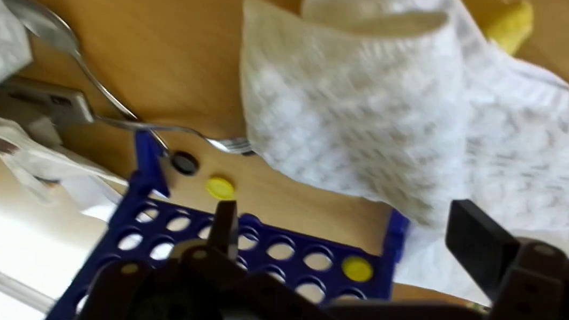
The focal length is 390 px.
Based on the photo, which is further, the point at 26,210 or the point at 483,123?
the point at 26,210

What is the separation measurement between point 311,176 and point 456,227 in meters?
0.140

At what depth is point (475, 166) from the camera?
0.295m

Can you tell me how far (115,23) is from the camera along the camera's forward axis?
327 mm

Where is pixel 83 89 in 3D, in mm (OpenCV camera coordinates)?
(-207, -72, 399)

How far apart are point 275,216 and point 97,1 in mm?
271

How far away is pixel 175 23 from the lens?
1.007ft

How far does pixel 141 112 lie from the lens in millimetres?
396

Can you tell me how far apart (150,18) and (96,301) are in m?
0.270

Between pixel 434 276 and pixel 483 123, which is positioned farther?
pixel 434 276

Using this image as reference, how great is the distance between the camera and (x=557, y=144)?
0.835 feet

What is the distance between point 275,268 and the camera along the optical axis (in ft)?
1.116

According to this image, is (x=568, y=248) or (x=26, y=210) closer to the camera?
(x=568, y=248)

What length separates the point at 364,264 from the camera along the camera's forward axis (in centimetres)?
34.4

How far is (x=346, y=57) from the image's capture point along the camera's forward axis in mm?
188

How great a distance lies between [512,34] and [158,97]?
292mm

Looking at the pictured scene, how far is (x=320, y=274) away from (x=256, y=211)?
0.444 feet

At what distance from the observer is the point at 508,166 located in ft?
0.930

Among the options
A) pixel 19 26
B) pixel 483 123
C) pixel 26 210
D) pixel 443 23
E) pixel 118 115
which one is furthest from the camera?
pixel 26 210

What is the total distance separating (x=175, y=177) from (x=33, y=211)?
39.7 cm

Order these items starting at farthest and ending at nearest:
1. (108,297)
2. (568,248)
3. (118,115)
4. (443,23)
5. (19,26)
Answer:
1. (118,115)
2. (19,26)
3. (568,248)
4. (443,23)
5. (108,297)

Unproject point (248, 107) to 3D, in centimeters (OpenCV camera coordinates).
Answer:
(-2.5, -3.6, 26.8)

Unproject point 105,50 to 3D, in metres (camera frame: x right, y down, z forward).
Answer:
(-0.162, -0.099, 0.352)
